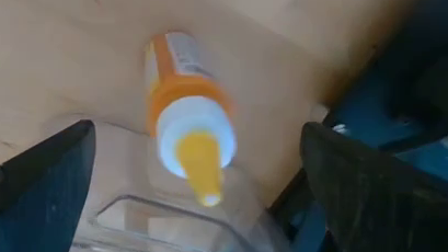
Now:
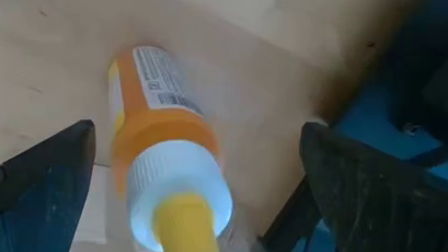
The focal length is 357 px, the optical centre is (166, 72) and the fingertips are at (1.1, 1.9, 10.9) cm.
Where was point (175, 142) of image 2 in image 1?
[195, 97]
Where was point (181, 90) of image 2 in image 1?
[203, 65]
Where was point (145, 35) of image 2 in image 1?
[177, 24]
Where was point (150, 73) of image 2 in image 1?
[180, 51]
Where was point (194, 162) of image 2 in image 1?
[208, 113]
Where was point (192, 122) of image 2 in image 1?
[209, 85]
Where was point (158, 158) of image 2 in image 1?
[181, 108]
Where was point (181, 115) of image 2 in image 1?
[201, 80]
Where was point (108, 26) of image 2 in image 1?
[147, 15]
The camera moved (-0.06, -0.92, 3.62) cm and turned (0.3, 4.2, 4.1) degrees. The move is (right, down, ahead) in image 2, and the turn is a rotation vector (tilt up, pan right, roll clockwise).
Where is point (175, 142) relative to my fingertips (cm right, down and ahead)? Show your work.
Same point in image 1: (195, 97)
Lens distortion: small
Corrected for the turn = (195, 97) rotated by (-0.3, -4.2, -4.1) degrees = (171, 98)
Disparity in y = 98 − 142 = -44 px
Pixels from centre = 98 − 72 = 26 px
Depth = (focal length × move down − pixels from centre × move ahead) ÷ disparity = (357 × (-0.92) − 26 × 3.62) ÷ (-44) = (-328.44 − 94.12) ÷ (-44) = -422.56 ÷ (-44) = 9.6 cm
Right of the camera = (x − centre x) × depth ÷ focal length = (175 − 166) × 9.6 ÷ 357 = 0.2 cm
Down from the camera = (y − centre y) × depth ÷ focal length = (142 − 72) × 9.6 ÷ 357 = 1.9 cm
Offset = (right, down, depth) − fingertips = (0.2, 1.9, 9.6) − (1.1, 1.9, 10.9) = (-0.9, 0.0, -1.3) cm
Would closing now pinch that exact spot? yes
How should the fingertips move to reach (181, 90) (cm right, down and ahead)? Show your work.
Same point in image 1: (203, 65)
Lens distortion: small
Corrected for the turn = (203, 65) rotated by (-0.3, -4.2, -4.1) degrees = (176, 65)
Disparity in y = 65 − 90 = -25 px
Pixels from centre = 65 − 72 = -7 px
Depth = (focal length × move down − pixels from centre × move ahead) ÷ disparity = (357 × (-0.92) − (-7) × 3.62) ÷ (-25) = (-328.44 − (-25.34)) ÷ (-25) = -303.1 ÷ (-25) = 12.1 cm
Right of the camera = (x − centre x) × depth ÷ focal length = (181 − 166) × 12.1 ÷ 357 = 0.5 cm
Down from the camera = (y − centre y) × depth ÷ focal length = (90 − 72) × 12.1 ÷ 357 = 0.6 cm
Offset = (right, down, depth) − fingertips = (0.5, 0.6, 12.1) − (1.1, 1.9, 10.9) = (-0.6, -1.3, 1.2) cm
Would closing now pinch that exact spot? no
